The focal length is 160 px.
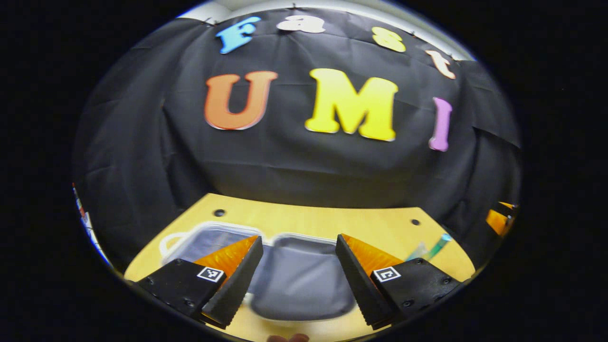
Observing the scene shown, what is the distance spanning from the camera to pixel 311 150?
1.815ft

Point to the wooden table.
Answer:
(332, 221)

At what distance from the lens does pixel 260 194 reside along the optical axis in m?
0.620

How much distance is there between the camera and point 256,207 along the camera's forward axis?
0.580 m

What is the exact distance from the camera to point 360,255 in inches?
3.98

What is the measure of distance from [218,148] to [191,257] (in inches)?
18.80

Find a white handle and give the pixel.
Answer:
(166, 240)

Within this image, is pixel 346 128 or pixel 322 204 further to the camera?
pixel 322 204

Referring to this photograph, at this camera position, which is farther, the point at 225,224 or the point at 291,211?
the point at 291,211

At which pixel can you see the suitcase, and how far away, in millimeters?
(294, 280), 272 millimeters

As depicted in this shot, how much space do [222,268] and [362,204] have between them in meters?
0.652

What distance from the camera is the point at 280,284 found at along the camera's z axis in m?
0.252

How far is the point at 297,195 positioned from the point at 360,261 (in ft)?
1.748

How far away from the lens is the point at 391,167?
565mm

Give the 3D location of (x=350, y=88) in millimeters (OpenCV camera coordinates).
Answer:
(177, -363, 465)

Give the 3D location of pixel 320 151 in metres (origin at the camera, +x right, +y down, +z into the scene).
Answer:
(0.062, -0.094, 0.554)

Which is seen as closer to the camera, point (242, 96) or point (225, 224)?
point (225, 224)

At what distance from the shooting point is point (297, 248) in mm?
372

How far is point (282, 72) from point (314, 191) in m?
0.564

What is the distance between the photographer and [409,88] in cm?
43.1
